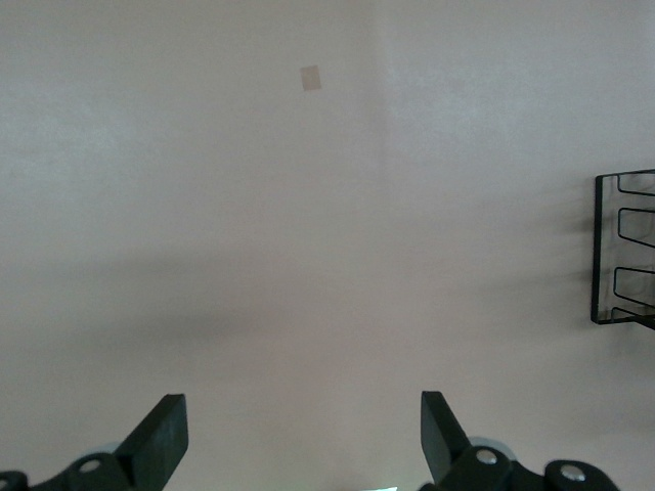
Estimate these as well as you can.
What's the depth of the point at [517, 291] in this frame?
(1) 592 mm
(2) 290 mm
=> (1)
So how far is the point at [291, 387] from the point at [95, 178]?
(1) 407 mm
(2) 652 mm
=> (1)
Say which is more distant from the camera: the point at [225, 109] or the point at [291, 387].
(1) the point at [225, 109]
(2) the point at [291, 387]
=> (2)
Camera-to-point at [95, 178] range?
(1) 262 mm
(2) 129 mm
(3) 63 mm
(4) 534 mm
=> (4)
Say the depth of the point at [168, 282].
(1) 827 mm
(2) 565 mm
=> (2)
